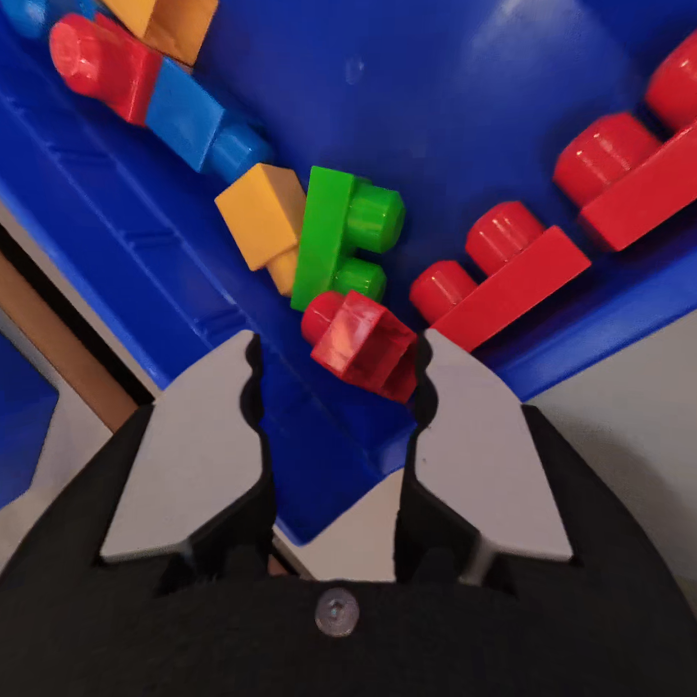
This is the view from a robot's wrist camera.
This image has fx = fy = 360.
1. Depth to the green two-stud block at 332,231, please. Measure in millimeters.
158 mm.
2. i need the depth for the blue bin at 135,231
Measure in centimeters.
15 cm.
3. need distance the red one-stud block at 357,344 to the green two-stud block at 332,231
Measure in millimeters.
55 mm.
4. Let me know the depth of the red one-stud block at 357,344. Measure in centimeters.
14 cm.
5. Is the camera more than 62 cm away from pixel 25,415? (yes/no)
No.
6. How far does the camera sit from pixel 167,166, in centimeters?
19 cm.
